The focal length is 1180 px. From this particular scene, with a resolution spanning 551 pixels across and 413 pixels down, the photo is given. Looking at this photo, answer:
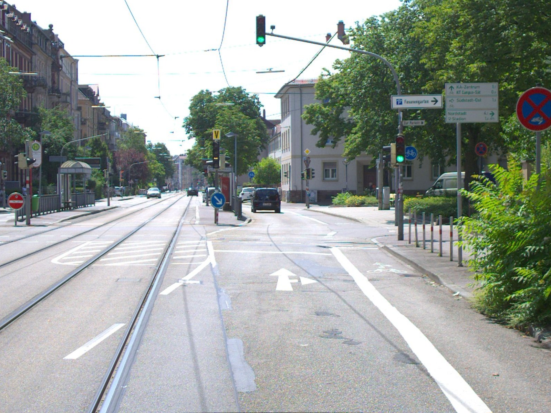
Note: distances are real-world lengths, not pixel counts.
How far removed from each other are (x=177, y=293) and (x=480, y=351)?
19.7 ft

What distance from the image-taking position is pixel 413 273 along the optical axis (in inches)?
880

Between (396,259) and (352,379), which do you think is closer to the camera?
(352,379)

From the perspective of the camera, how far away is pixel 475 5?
140 ft

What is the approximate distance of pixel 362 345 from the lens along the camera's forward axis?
1171cm

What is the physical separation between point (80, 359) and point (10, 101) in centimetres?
7186

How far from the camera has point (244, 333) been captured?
490 inches

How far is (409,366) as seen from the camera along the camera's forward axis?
34.2 ft

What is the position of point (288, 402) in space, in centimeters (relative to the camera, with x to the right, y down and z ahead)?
(9, 140, 849)

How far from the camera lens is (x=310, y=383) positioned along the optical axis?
30.4ft

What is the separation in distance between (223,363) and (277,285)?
8709 millimetres

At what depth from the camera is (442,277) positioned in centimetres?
2137

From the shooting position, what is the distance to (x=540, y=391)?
940cm

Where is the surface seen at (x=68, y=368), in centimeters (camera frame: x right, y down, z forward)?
(-171, 133, 972)

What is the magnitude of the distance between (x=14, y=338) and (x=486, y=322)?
5.76m

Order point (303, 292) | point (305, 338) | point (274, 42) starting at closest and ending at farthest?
point (305, 338) < point (303, 292) < point (274, 42)

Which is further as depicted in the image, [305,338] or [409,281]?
[409,281]

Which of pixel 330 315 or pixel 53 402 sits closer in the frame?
pixel 53 402

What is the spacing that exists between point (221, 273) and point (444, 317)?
678cm

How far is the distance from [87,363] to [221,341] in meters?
1.94

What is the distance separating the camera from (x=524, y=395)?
9.16 meters

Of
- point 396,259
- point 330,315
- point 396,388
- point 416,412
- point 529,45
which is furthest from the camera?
point 529,45

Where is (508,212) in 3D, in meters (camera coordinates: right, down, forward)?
(2.93, 0.08, 14.87)
